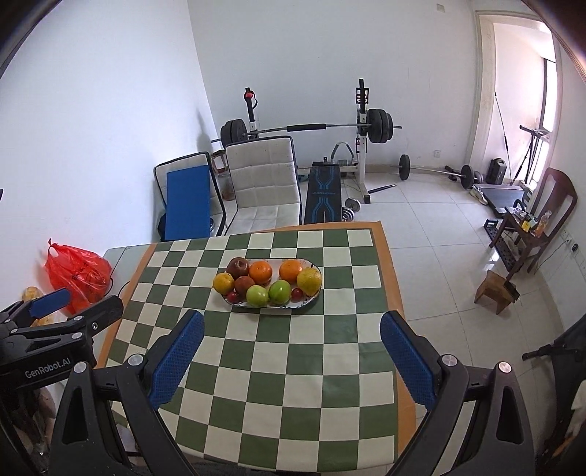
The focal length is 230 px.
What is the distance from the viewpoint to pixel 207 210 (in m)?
1.235

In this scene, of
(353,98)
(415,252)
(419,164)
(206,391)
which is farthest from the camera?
(419,164)

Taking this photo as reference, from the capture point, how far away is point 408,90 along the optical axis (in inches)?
66.08

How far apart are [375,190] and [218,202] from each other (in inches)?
61.90

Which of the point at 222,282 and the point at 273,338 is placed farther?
the point at 222,282

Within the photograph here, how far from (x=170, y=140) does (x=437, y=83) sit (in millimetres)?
2653

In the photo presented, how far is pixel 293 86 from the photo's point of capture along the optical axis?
71.05 inches

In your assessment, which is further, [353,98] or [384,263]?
[353,98]

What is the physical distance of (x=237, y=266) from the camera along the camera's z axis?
0.597 meters

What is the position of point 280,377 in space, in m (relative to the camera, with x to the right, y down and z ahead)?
(-0.024, 0.286, 0.443)

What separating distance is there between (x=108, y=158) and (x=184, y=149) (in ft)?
2.809

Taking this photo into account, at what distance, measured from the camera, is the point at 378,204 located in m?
2.019

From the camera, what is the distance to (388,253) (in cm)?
64.6

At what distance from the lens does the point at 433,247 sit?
1.557 m

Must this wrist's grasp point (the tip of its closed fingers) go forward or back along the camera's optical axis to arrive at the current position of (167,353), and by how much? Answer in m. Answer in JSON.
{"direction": "back", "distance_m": 0.053}

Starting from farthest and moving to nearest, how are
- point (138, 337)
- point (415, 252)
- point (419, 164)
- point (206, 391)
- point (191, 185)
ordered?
point (419, 164), point (415, 252), point (191, 185), point (138, 337), point (206, 391)

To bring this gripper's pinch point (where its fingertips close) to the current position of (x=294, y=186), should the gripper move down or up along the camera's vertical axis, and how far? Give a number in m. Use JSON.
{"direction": "up", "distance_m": 0.409}

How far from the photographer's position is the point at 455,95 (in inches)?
61.30

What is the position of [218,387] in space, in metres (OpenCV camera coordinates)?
(-0.167, 0.322, 0.433)

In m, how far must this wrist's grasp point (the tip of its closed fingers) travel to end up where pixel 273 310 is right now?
0.458

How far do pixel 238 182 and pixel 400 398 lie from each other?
1335 millimetres

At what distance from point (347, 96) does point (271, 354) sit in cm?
230.8

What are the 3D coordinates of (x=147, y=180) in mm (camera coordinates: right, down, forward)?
(-919, -432, 1182)

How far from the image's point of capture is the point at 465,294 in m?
1.220

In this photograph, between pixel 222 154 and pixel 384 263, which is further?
pixel 222 154

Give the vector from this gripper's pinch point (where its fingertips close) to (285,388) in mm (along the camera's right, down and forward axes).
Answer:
(-14, 269, 294)

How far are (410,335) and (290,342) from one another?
455 millimetres
